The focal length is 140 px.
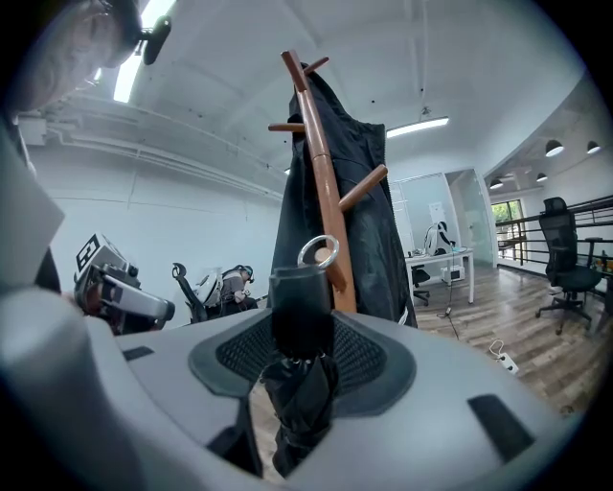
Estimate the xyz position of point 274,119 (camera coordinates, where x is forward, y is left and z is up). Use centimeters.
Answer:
(238.0, 63.6, 247.5)

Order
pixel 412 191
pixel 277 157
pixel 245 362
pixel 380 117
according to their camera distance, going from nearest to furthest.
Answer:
pixel 245 362 < pixel 380 117 < pixel 412 191 < pixel 277 157

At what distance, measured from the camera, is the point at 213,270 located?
246.8 cm

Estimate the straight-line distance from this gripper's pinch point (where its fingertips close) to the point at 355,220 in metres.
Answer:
0.162

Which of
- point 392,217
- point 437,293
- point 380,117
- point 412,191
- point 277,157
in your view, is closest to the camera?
point 392,217

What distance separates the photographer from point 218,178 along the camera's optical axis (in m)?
2.449

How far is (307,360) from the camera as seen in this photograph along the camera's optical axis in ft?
0.288

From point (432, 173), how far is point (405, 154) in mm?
798

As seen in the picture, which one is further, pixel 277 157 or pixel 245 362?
pixel 277 157

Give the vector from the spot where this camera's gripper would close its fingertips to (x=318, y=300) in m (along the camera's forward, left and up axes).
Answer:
(-0.018, -0.015, 0.015)

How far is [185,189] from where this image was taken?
215.0 cm

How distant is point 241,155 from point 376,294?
3.640m

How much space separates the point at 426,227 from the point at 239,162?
14.673 ft

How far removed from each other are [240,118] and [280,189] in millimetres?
2159

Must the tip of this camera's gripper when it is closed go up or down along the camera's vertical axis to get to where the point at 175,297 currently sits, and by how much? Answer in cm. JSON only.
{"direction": "down", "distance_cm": 81.5}

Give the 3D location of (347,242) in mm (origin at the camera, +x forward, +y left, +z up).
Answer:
(207, -61, -1)

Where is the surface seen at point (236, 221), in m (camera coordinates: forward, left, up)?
(3.114, 1.602, 0.473)

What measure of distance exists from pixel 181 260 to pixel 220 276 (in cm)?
115.0

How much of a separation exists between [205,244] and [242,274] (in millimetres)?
1289

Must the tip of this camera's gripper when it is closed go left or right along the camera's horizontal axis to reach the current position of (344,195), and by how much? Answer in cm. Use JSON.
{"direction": "right", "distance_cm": 6.9}

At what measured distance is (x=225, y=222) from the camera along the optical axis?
9.441ft

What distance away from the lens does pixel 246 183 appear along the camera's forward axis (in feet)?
9.728

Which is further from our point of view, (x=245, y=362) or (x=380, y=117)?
(x=380, y=117)

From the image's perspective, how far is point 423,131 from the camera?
2291mm

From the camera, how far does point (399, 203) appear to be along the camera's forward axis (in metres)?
3.004

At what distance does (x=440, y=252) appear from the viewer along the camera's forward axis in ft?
5.106
